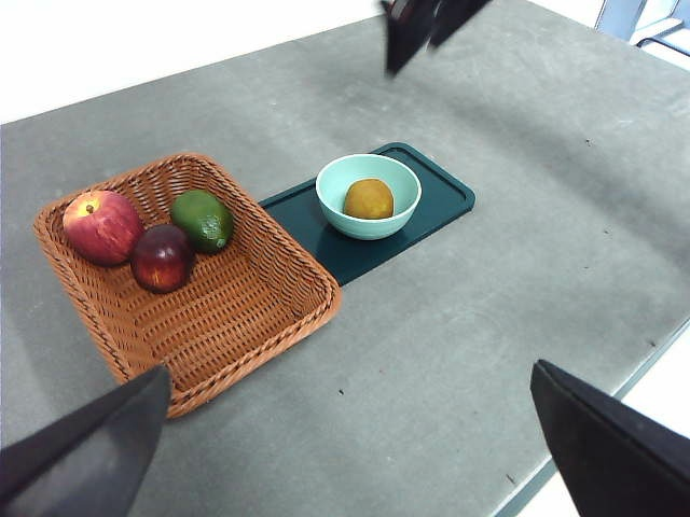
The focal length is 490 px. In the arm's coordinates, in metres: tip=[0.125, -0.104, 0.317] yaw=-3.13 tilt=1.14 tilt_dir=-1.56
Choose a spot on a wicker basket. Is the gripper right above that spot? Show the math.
Wicker basket: pixel (217, 312)
Spot straight below the gripper: below the picture
Offset right in the picture ≈ -0.135 m
Offset up in the picture ≈ 0.245 m
Picture right, in the arm's axes = (cos(yaw), sin(yaw)) = (cos(-3.13), sin(-3.13)) = (-1.000, -0.012)
Picture up, in the arm's axes = (-sin(yaw), cos(yaw)) = (0.012, -1.000)
Move = offset right × picture right + offset up × picture up = -0.135 × (-1.000, -0.012) + 0.245 × (0.012, -1.000) = (0.138, -0.243) m
New position = tip + move = (0.125, -0.104) + (0.138, -0.243) = (0.263, -0.347) m
Length of the move = √(0.138² + (-0.243)²) = 0.279 m
Lined up (within 0.02 m)? 0.279 ≥ 0.02, so no
